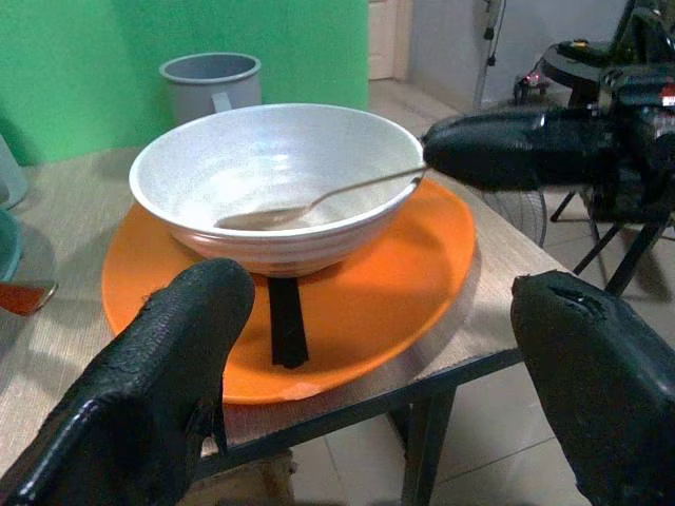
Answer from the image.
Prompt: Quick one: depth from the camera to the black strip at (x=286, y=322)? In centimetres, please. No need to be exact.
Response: 22 cm

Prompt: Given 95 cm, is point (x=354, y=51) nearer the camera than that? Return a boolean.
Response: true

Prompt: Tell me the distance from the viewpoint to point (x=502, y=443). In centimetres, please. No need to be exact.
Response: 82 cm

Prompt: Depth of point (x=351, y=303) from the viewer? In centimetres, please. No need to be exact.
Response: 23 cm

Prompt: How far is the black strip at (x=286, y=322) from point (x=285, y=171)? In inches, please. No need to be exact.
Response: 5 in

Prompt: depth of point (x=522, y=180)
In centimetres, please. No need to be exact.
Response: 16 cm

